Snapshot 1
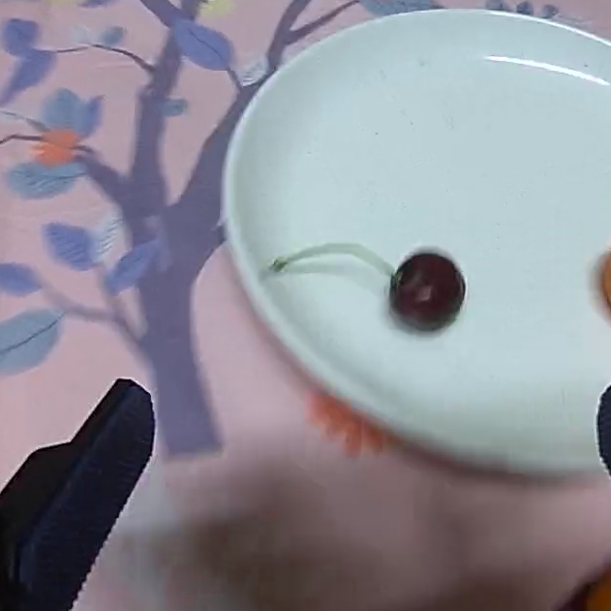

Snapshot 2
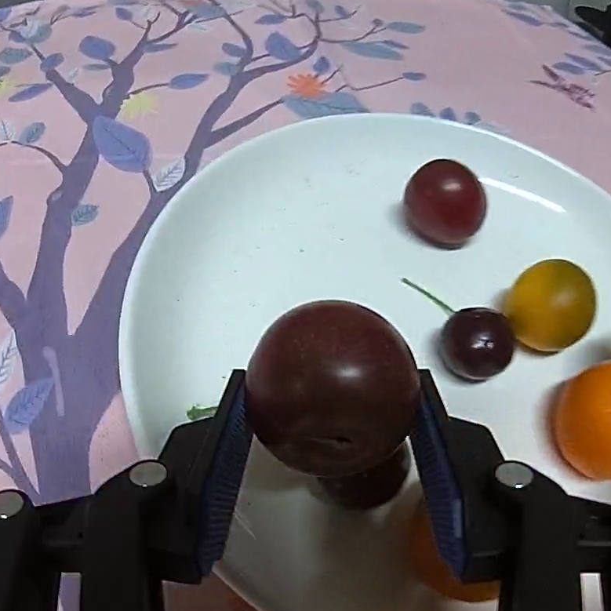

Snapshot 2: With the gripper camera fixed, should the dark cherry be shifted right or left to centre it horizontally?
Left

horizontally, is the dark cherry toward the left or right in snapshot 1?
Right

